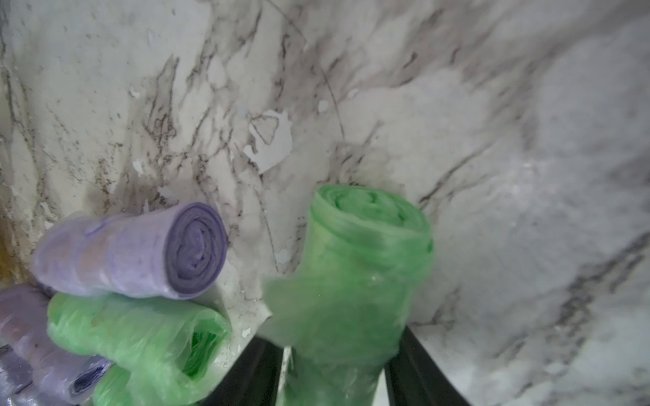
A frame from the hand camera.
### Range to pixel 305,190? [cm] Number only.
9.4

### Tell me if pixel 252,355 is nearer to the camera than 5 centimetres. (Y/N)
N

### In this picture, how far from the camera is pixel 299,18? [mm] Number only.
77

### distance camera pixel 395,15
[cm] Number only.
6.8

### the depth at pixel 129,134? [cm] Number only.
11.7

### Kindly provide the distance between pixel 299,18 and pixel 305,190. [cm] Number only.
5.6

